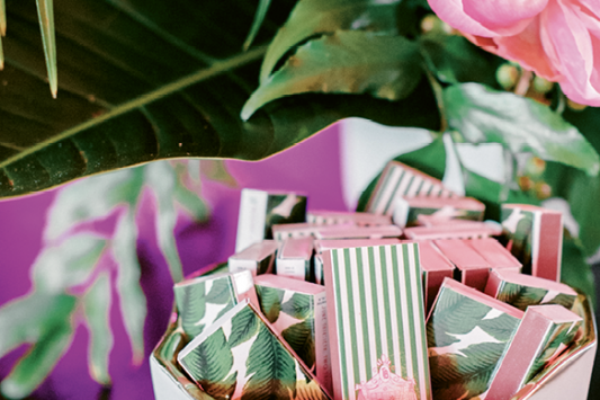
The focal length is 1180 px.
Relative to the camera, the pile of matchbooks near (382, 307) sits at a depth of 14.2 inches.
